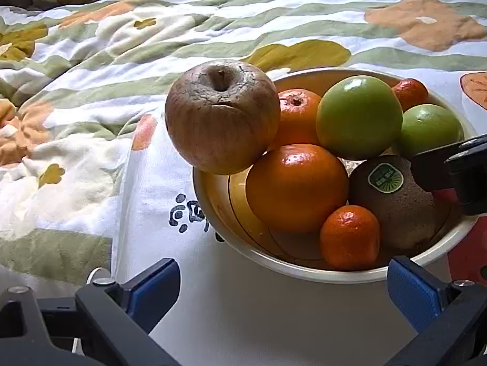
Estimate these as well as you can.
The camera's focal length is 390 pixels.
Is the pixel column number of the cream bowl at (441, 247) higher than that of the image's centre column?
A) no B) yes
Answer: B)
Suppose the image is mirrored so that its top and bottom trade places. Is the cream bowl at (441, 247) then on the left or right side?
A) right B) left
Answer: A)
